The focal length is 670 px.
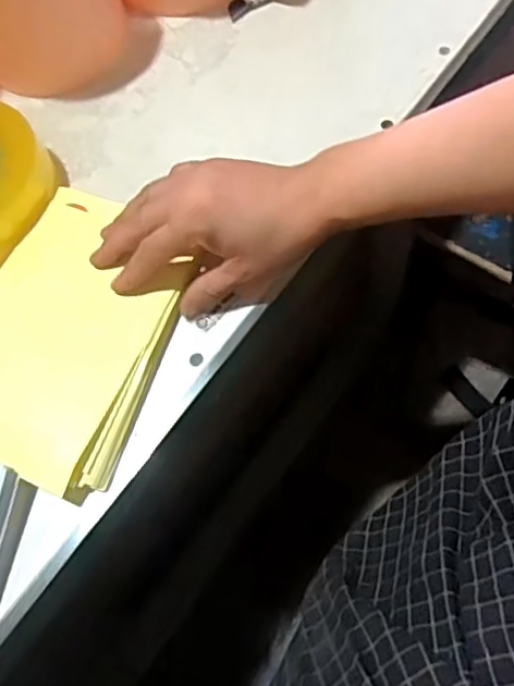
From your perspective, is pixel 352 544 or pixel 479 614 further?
pixel 352 544

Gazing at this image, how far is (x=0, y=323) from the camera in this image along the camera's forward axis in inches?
19.56

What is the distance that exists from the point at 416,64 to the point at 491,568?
0.398 meters

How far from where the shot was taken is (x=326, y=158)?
43.1 centimetres

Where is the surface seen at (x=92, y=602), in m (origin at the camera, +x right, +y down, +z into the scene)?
(-0.178, 0.280, 0.765)

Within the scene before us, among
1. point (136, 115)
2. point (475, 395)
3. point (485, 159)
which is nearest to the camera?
point (485, 159)

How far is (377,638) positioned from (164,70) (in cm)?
47.4

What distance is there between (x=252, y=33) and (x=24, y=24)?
19.3 centimetres

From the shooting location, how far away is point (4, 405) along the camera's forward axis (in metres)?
0.480

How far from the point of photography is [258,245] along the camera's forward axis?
0.431m

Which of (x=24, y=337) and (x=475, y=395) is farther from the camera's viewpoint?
(x=475, y=395)

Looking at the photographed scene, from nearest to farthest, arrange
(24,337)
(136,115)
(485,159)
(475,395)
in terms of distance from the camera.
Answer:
(485,159), (24,337), (136,115), (475,395)

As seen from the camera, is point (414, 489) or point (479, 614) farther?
point (414, 489)

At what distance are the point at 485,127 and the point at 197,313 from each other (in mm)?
226

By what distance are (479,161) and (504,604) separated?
25.8cm

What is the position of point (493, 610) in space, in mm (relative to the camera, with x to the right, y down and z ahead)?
(138, 154, 399)

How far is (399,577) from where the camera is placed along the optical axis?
0.466m

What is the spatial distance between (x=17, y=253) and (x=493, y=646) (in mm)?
411

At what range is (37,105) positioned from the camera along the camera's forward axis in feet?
1.928

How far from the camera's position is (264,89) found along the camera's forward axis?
0.564 meters

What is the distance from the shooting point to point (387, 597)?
1.520ft

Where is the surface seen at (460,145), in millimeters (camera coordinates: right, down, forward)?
(119, -117, 383)

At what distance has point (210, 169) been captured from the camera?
0.456 meters
